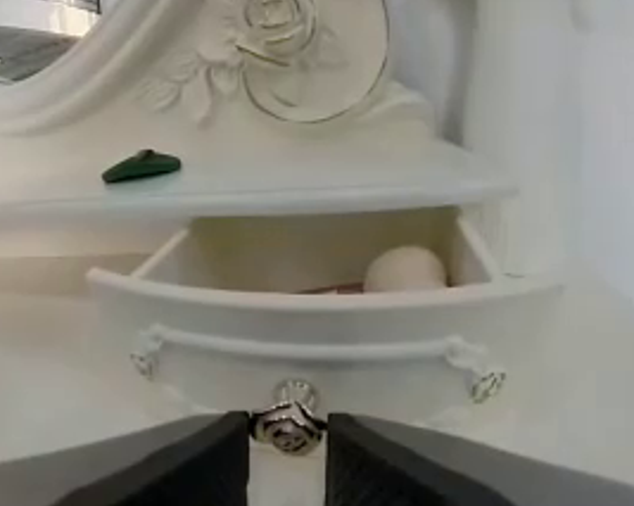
(1) At which pixel can you see the drawer, and how far away, in inches?
Solution: x=314, y=326, 4.6 inches
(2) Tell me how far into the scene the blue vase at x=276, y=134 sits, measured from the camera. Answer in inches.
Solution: I don't see the blue vase anywhere in the frame.
(3) Are the camera and the spot at pixel x=245, y=386 less than 2.1 inches apart? True or false?
Solution: False.
(4) I need to know: is the spot at pixel x=442, y=326 over 2.5 inches from the camera? True or false?
Solution: True.
